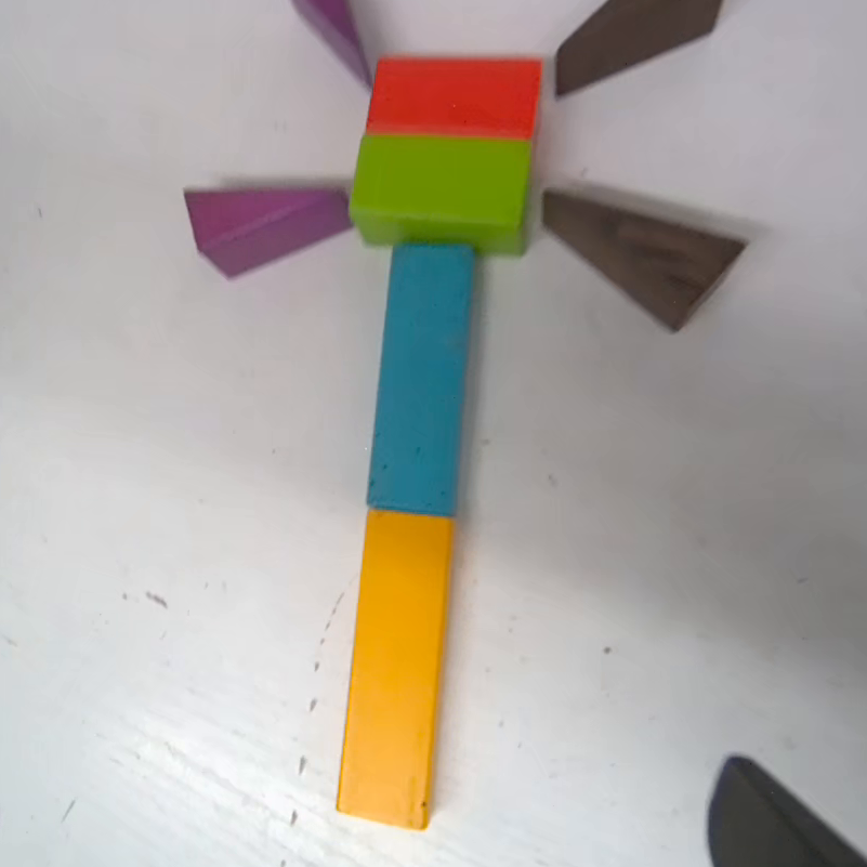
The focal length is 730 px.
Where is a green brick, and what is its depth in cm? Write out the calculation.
Location: (435, 189)
Opposite edges: (354, 185), (526, 198)
Span in the image = √((526 − 354)² + (198 − 185)²) = 172 px
True span ≈ 6.0 cm
Depth = focal length × true span / span in the image = 730 × 6.0 / 172 = 25.5 cm
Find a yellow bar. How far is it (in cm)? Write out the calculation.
Location: (399, 632)
Opposite edges: (352, 664), (440, 673)
Span in the image = √((440 − 352)² + (673 − 664)²) = 88 px
True span ≈ 2.9 cm
Depth = focal length × true span / span in the image = 730 × 2.9 / 88 = 24.1 cm
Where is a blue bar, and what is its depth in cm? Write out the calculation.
Location: (414, 470)
Opposite edges: (410, 512), (433, 243)
Span in the image = √((433 − 410)² + (512 − 243)²) = 270 px
True span ≈ 9.0 cm
Depth = focal length × true span / span in the image = 730 × 9.0 / 270 = 24.3 cm
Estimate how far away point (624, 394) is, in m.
0.251
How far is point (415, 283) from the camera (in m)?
0.265
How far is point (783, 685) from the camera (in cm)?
22.0
